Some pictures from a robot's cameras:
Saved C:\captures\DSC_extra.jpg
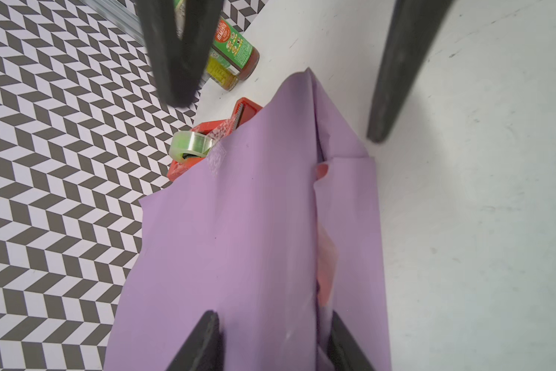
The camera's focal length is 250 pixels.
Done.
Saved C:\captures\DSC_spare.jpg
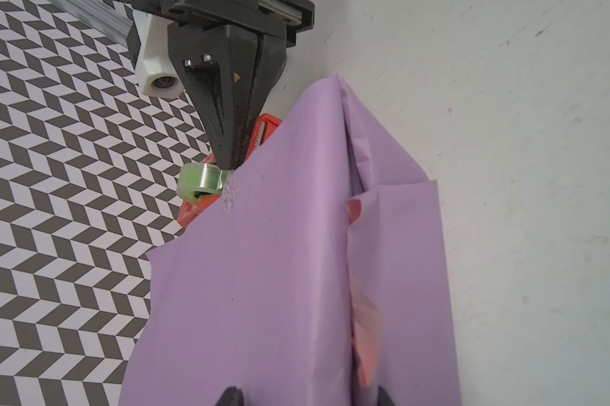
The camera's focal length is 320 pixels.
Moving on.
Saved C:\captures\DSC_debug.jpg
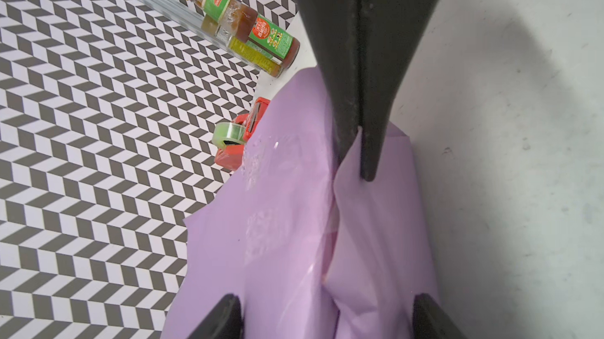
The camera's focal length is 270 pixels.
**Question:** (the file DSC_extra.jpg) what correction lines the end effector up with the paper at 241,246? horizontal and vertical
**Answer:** 0.6 centimetres to the left and 1.3 centimetres up

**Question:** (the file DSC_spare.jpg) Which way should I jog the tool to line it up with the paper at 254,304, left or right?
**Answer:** left

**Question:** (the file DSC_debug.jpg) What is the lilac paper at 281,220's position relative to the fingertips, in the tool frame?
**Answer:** 1.1 centimetres to the left, 2.1 centimetres up and 1.3 centimetres forward

